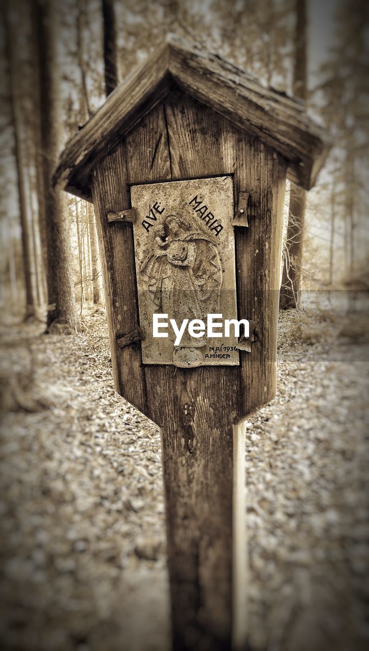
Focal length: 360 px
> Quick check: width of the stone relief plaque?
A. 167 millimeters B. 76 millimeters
A
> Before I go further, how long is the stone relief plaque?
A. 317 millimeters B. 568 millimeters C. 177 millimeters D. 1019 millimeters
A
